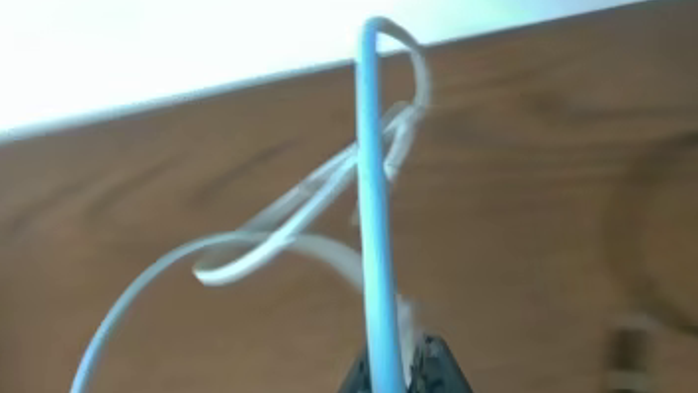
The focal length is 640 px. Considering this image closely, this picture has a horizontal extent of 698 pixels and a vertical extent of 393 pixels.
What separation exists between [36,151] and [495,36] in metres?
0.45

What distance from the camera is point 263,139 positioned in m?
0.56

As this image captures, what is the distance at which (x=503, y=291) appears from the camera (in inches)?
18.29

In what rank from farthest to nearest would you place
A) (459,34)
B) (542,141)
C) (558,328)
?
(459,34) → (542,141) → (558,328)

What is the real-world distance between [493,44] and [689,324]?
26.3 centimetres

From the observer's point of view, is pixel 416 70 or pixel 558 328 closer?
pixel 558 328

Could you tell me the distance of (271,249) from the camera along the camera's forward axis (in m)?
0.53

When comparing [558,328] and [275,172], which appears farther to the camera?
[275,172]

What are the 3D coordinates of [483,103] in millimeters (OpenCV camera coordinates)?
(110, -76, 514)

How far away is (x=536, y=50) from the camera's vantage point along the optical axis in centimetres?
51.5

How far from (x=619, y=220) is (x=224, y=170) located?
0.33 m

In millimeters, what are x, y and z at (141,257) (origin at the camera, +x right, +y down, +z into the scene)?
(-177, 52, 564)

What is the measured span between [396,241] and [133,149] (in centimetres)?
26.9

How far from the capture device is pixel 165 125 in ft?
1.97

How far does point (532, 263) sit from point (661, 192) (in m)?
0.11

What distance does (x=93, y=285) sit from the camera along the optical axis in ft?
1.87

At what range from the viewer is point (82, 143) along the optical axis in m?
0.62

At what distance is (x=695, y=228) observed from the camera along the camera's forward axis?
438 millimetres

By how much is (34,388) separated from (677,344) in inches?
19.82

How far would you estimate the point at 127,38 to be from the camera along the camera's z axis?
1.670 ft

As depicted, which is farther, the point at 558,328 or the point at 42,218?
the point at 42,218

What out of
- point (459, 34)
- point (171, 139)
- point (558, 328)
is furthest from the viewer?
point (171, 139)

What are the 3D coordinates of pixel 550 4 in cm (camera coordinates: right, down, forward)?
(16.0, -15.2, 49.3)
